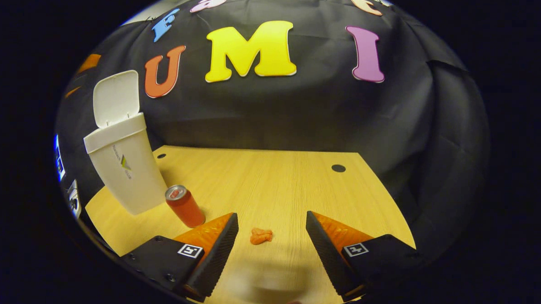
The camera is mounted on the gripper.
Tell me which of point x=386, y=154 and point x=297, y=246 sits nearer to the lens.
Point x=297, y=246, by the look of it.
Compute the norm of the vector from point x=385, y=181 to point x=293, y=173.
About 57.7 centimeters, straight-line.
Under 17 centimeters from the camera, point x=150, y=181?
no
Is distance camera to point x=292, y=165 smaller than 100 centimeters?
yes
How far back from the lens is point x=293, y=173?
Approximately 49.8 centimeters.
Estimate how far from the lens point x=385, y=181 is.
Roughly 60.8 centimeters.
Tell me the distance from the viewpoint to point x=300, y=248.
Looks like 23.1 centimeters.
